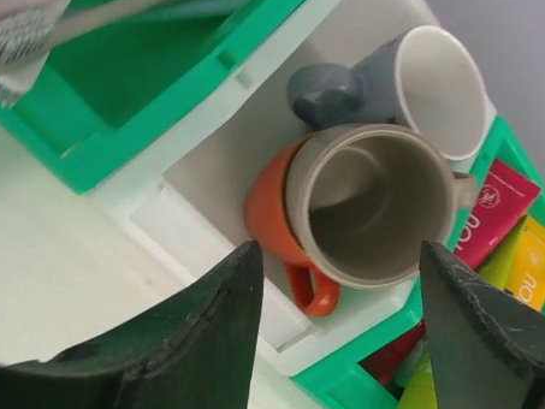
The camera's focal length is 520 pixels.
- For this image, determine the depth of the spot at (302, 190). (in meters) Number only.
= 0.199
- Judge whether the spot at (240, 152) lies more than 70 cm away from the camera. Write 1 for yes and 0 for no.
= 0
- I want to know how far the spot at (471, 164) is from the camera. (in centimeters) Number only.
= 26.3
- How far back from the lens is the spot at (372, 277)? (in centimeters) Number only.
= 20.9
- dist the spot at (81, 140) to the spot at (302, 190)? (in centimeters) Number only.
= 8.2
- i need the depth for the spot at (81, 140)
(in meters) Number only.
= 0.196
